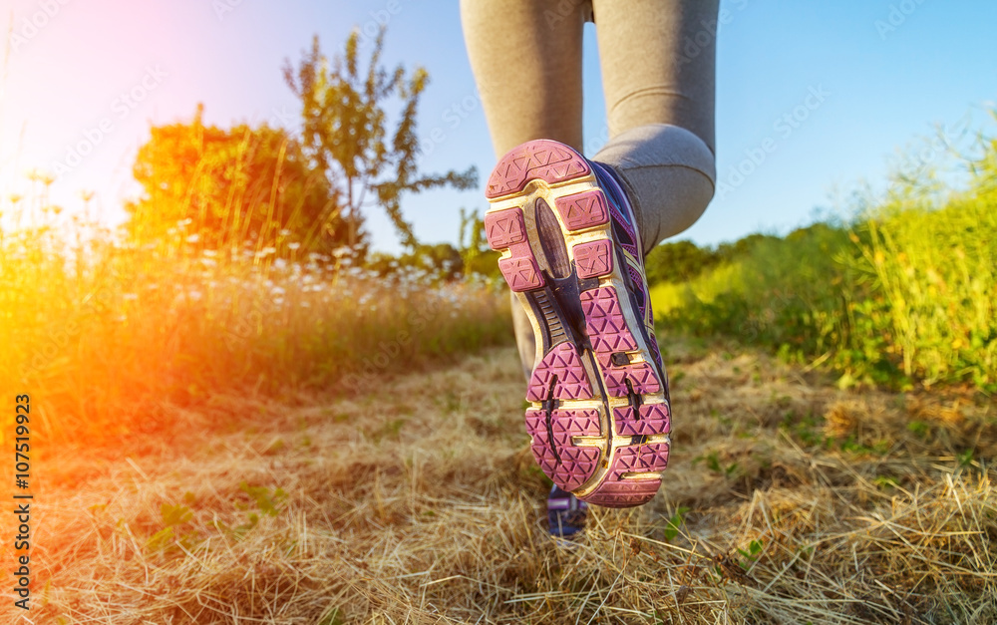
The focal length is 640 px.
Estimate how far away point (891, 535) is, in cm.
52.0
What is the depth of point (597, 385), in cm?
43.9
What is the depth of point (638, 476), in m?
0.430
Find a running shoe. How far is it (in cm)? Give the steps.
Position in the image: (583, 322)
Edges: (541, 140), (622, 504)
Apparent size = sqrt((622 - 541)**2 + (504 - 140)**2) = 373 px
True size ~ 25.5 cm
Depth = focal length * true size / apparent size = 640 * 25.5 / 373 = 43.8 cm
